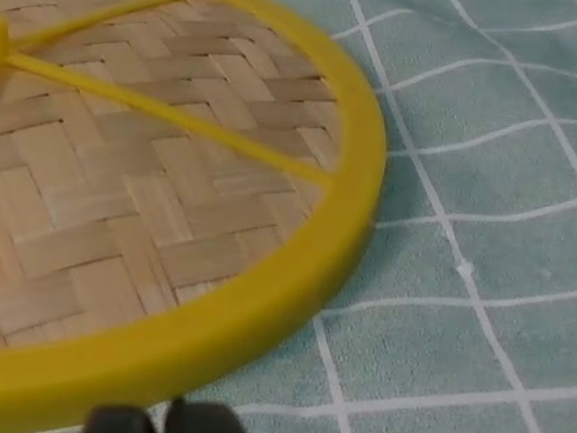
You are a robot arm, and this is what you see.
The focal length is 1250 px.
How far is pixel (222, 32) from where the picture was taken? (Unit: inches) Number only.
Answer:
17
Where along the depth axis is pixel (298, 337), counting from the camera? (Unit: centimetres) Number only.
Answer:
34
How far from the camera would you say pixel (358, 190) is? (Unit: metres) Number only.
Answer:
0.36
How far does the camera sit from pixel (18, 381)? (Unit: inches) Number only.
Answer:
12
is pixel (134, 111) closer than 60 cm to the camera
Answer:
yes
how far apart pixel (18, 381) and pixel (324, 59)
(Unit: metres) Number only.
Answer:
0.17
